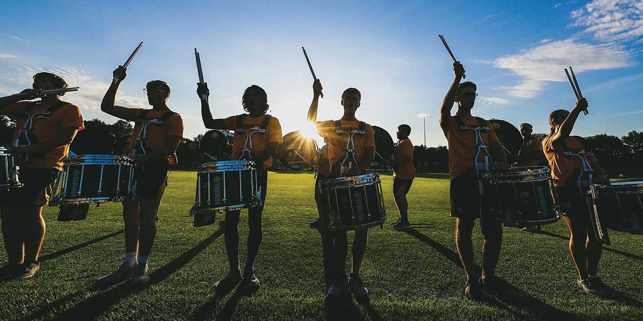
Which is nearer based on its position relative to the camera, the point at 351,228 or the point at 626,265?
the point at 351,228

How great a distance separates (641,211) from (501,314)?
1646 mm

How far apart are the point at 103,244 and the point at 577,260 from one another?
6.72 meters

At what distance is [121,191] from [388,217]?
6.47 meters

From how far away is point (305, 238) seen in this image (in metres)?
5.66

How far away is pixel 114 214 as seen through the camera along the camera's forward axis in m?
7.58

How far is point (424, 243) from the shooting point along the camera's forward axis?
529 cm

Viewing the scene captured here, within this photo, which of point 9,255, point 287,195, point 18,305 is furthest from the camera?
point 287,195

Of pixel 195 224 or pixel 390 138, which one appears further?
pixel 390 138

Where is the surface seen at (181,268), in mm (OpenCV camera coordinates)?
(-1805, 1402, 3957)

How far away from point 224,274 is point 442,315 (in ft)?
8.36

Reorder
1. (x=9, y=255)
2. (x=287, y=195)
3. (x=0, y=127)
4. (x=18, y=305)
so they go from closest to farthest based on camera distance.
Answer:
(x=18, y=305)
(x=9, y=255)
(x=0, y=127)
(x=287, y=195)

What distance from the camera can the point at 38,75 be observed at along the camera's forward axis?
3.82 meters

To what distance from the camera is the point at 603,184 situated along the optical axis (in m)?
3.11

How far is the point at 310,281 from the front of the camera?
3.61 metres

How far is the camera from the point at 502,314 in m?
2.80

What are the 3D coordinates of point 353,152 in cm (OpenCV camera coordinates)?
(36, -9, 345)

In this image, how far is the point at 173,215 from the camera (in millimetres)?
7773

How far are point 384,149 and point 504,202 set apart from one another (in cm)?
171

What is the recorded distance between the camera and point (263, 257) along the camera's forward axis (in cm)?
454

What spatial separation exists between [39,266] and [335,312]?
3782mm

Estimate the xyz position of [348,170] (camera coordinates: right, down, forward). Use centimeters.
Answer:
(30, 11, 335)

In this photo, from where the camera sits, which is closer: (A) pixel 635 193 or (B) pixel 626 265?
(A) pixel 635 193
